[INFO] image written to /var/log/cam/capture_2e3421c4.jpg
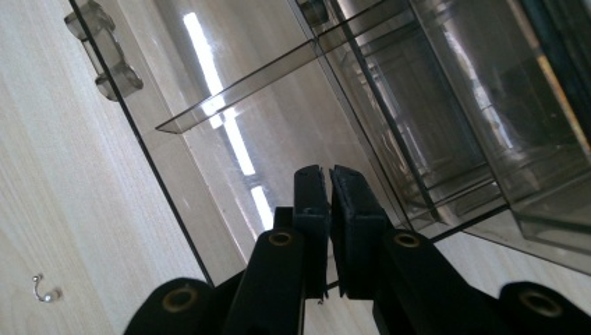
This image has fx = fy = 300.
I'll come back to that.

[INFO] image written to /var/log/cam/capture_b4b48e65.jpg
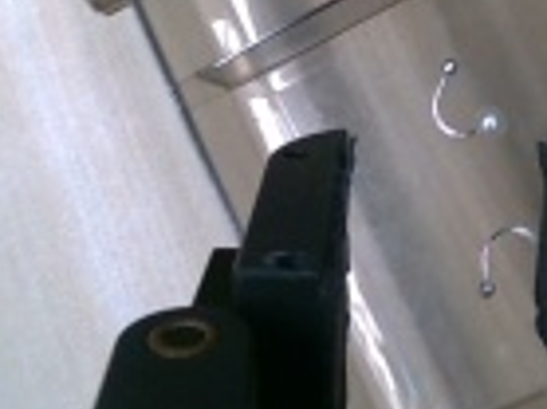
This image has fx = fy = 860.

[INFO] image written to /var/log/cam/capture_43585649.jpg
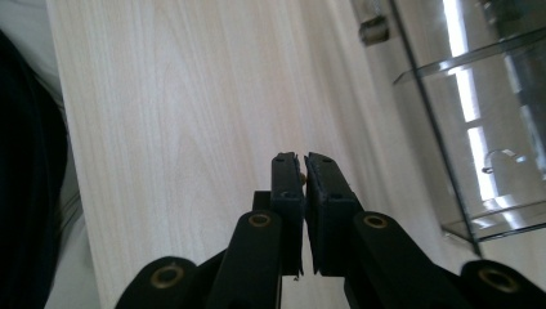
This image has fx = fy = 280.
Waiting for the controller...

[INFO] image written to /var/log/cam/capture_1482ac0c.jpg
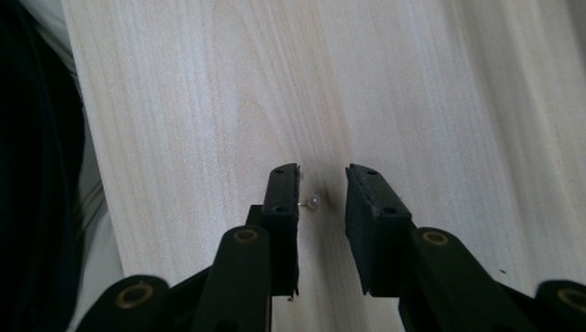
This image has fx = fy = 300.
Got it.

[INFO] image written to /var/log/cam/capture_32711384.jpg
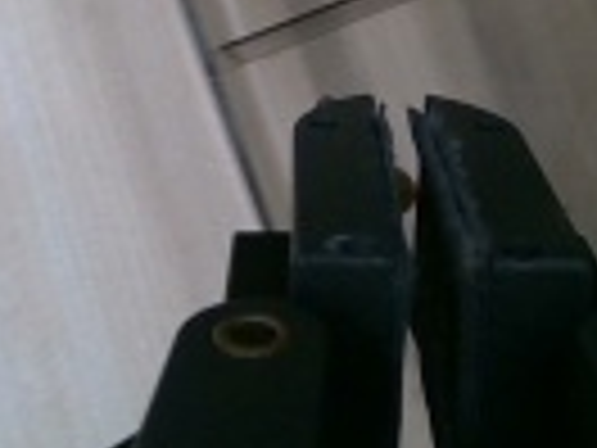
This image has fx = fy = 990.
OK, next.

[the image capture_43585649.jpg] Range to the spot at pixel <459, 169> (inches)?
Around 6 inches.
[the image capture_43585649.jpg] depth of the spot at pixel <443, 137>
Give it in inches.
Its depth is about 6 inches.
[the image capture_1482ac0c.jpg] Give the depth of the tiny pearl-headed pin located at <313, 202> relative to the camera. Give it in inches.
Close to 5 inches.
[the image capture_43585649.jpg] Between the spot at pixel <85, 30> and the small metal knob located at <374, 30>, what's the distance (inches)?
Looks like 7 inches.
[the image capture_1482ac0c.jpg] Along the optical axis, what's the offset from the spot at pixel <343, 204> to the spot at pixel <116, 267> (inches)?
4 inches, approximately.
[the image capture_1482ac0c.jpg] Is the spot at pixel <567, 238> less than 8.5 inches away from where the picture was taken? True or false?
True
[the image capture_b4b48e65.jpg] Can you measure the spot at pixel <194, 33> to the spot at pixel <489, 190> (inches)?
Best guess: 3 inches.
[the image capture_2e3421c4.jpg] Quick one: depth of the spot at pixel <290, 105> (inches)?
6 inches.
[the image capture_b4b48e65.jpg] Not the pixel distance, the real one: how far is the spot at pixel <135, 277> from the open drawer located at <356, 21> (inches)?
Somewhere around 3 inches.
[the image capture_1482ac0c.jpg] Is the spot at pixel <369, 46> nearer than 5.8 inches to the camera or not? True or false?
True
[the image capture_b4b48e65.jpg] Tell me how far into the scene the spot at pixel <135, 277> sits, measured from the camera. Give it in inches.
Its depth is about 7 inches.
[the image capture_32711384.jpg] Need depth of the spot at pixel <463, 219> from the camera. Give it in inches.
Around 3 inches.
